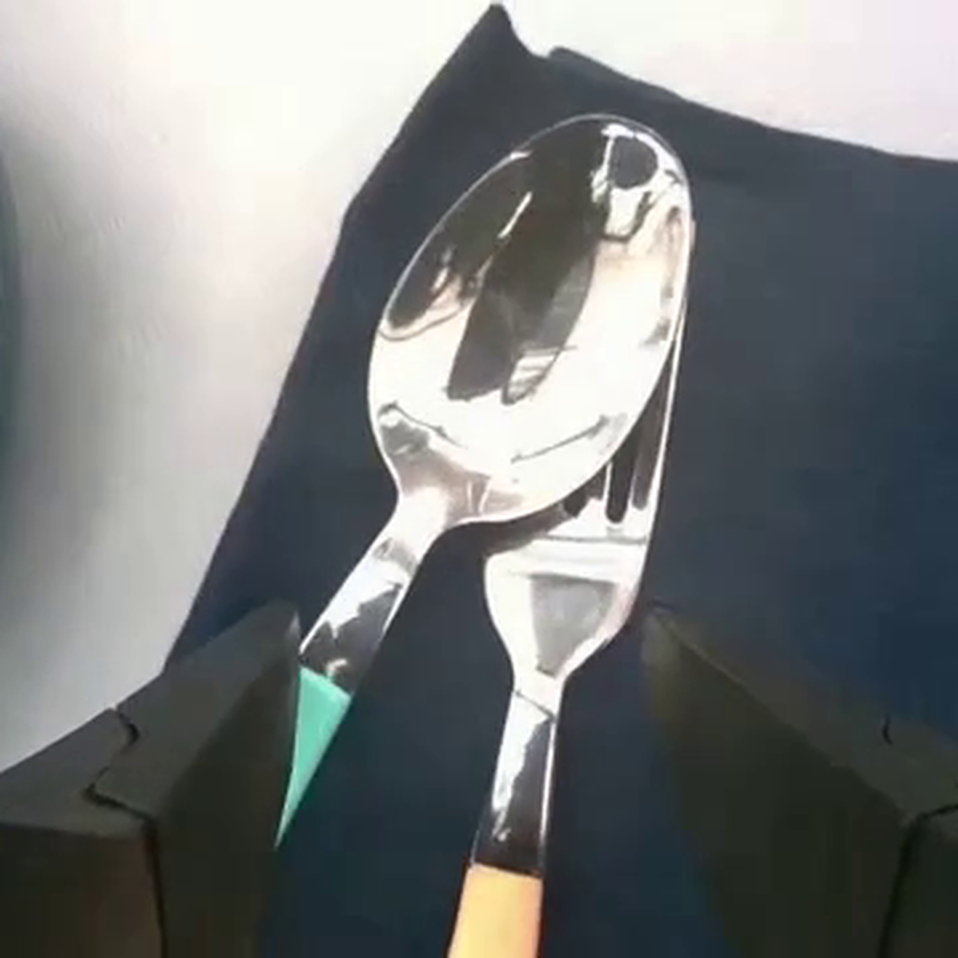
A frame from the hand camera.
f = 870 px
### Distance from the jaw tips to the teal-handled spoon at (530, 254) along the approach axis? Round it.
4 cm

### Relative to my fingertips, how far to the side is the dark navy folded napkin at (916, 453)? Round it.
right 7 cm

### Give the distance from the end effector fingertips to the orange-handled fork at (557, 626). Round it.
2 cm

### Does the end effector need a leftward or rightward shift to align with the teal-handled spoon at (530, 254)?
right

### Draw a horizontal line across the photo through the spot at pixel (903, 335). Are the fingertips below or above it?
below

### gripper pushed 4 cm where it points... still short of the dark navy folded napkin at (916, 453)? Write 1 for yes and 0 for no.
0

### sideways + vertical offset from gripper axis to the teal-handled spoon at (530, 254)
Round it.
right 1 cm / up 4 cm

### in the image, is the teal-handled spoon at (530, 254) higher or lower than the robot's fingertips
higher

